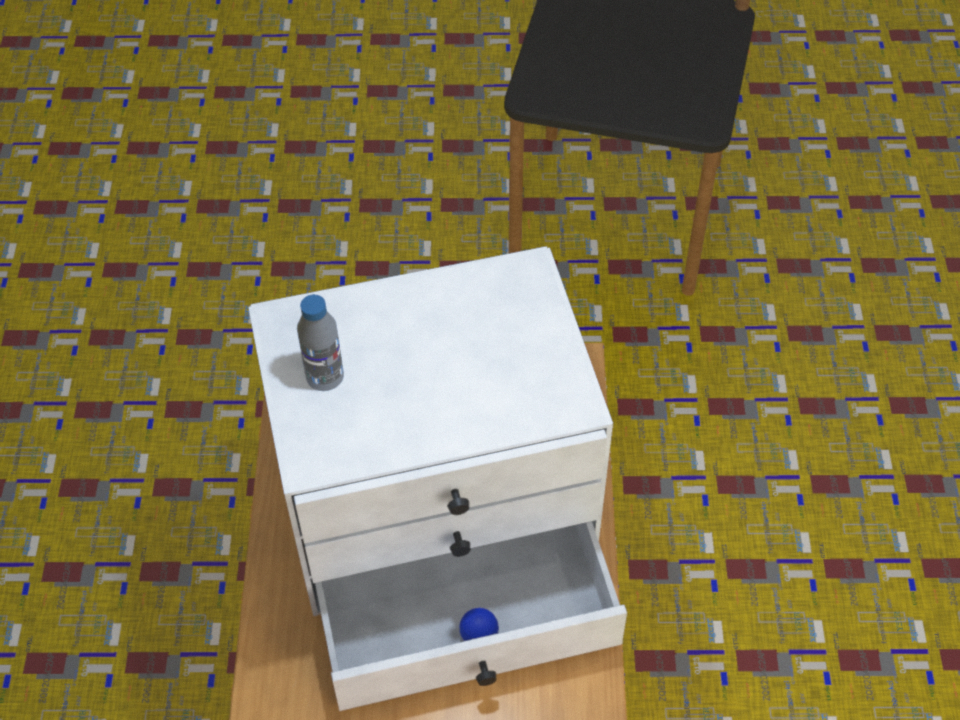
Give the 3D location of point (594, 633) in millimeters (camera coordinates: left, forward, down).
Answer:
(-149, 1862, 356)

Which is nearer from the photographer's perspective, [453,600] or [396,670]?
[396,670]

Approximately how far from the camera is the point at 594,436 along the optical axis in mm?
1738

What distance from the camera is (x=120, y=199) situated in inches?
127.04

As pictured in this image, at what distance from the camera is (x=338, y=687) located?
180.3 centimetres

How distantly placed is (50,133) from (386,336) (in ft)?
6.04

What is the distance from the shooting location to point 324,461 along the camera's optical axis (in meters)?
1.71

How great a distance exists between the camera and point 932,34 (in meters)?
3.52

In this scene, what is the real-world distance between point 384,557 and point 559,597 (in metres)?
0.27

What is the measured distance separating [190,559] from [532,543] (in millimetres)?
935

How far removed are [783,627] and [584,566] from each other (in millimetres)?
769

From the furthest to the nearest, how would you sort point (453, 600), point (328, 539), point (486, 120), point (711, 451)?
point (486, 120)
point (711, 451)
point (453, 600)
point (328, 539)

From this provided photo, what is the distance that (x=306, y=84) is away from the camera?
343.8 centimetres

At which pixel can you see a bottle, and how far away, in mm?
(319,344), 1692 mm

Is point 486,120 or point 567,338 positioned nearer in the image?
point 567,338

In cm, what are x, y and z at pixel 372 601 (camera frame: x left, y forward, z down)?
(14.7, 195.1, 32.9)

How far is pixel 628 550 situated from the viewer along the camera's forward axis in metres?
2.69

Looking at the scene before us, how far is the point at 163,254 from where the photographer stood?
10.273 feet
